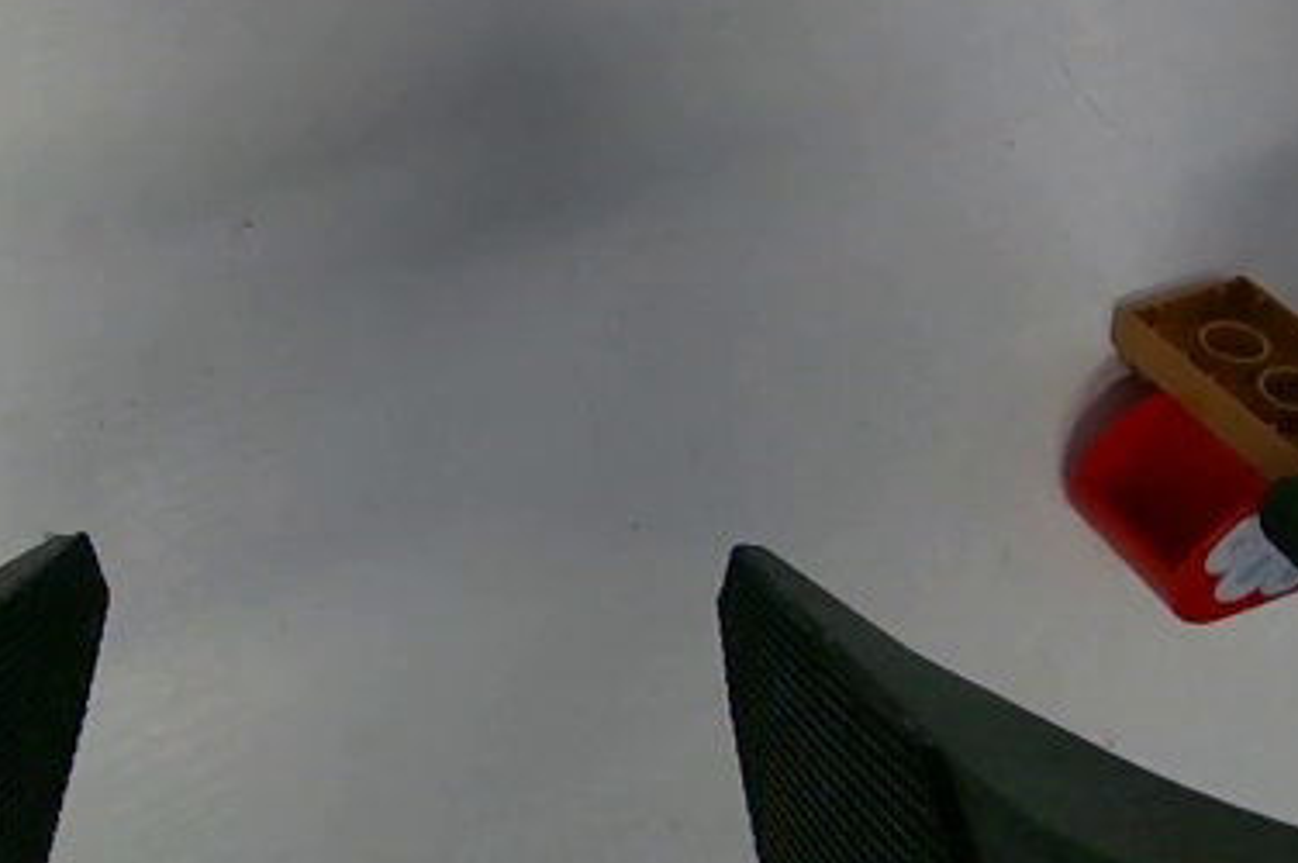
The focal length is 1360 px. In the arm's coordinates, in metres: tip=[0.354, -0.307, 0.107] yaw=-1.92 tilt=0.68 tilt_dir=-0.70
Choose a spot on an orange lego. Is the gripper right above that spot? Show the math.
Orange lego: pixel (1227, 350)
Going straight down, the gripper lands at: (287, 373)
Error right in the image ≈ 0.181 m
Error up in the image ≈ 0.000 m
Image right, in the arm's axes = (cos(yaw), sin(yaw)) = (cos(-1.92), sin(-1.92)) = (-0.342, -0.940)
Image up, in the arm's axes = (-sin(yaw), cos(yaw)) = (0.940, -0.342)
Move = error right × image right + error up × image up = 0.181 × (-0.342, -0.940) + 0.000 × (0.940, -0.342) = (-0.062, -0.170) m
Goal = tip + move = (0.354, -0.307) + (-0.062, -0.170) = (0.292, -0.477) m
Length of the move = √((-0.062)² + (-0.170)²) = 0.181 m
Lined up (within 0.02 m)? 0.181 ≥ 0.02, so no
